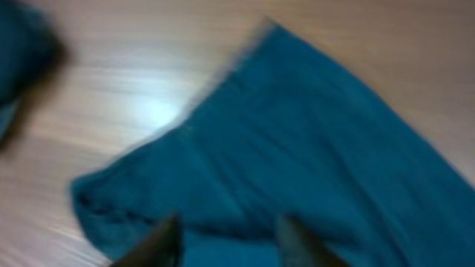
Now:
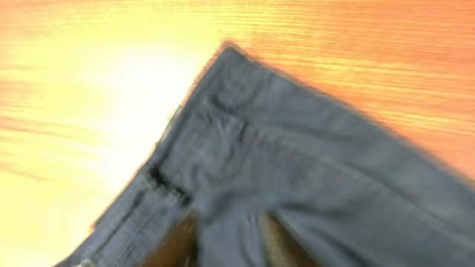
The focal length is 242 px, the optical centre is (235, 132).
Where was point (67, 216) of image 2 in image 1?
[169, 109]
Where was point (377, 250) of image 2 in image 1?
[320, 105]
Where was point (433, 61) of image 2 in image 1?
[344, 31]
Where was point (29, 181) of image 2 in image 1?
[142, 94]
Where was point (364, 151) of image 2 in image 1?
[316, 67]
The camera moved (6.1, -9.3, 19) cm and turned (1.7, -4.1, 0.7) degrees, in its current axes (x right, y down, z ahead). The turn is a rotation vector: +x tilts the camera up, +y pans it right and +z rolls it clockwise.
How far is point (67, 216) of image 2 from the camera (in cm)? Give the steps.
Match in image 1: (169, 109)
Lens distortion: small
With the camera's turn undone = (169, 109) rotated by (-1.7, 4.1, -0.7) degrees = (187, 117)
Parallax in x = 187 - 67 = 120 px
Pixels from centre = 187 - 235 = -48 px
Depth = (focal length × move right - pixels from centre × move ahead) / parallax = (242 × 6.1 - (-48) × 19) / 120 = (1476.2 - (-912)) / 120 = 2388.2 / 120 = 19.9 cm
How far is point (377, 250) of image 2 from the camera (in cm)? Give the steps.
Match in image 1: (320, 105)
Lens distortion: small
With the camera's turn undone = (320, 105) rotated by (-1.7, 4.1, -0.7) degrees = (339, 110)
Parallax in y = 110 - 250 = -140 px
Pixels from centre = 110 - 132 = -22 px
Depth = (focal length × move down - pixels from centre × move ahead) / parallax = (242 × (-9.3) - (-22) × 19) / (-140) = (-2250.6 - (-418)) / (-140) = -1832.6 / (-140) = 13.1 cm
